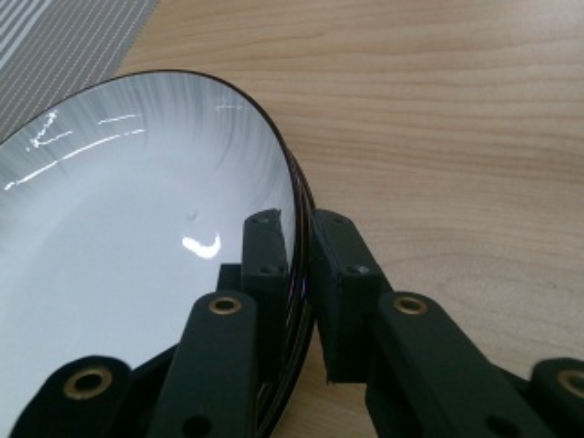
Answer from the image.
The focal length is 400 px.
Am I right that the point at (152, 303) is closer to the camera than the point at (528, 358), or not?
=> Nope.
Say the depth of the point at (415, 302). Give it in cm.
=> ~7.2 centimetres.
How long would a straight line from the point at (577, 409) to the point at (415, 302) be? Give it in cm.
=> ~2.6 centimetres.
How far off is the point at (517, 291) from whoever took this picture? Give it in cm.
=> ~13.0 centimetres.
